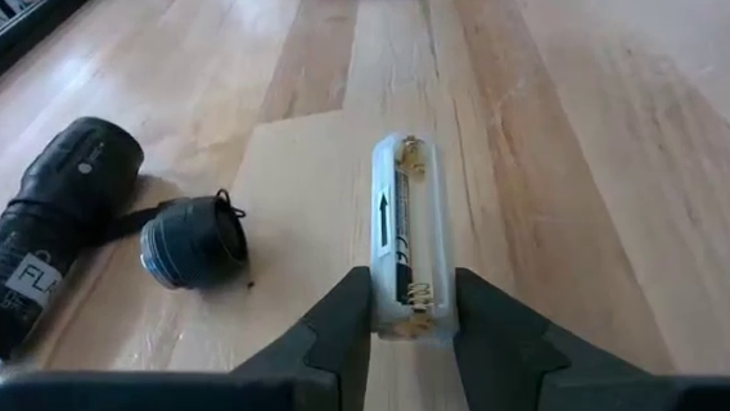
1. For pixel x=49, y=310 and pixel x=419, y=243, which is farther from the camera?
My answer is pixel x=49, y=310.
2. how far away is pixel x=157, y=310 from the camera in this shot
Report lengths in centimetres.
That's 13.3 cm.
3. How far into the scene is pixel x=144, y=5, counting from the camera, in centimetres?
Approximately 38.4 cm.
4. What distance separates pixel x=71, y=120 from the camera, in centimetres?
It's about 25.7 cm away.
5. Please determine how far apart pixel x=49, y=310 and pixel x=71, y=120 are. Report lengths in centimetres.
Straight line: 15.9 cm.
6. What's the z-distance of pixel x=391, y=84 from the camera, in centimetres?
Close to 18.9 cm.
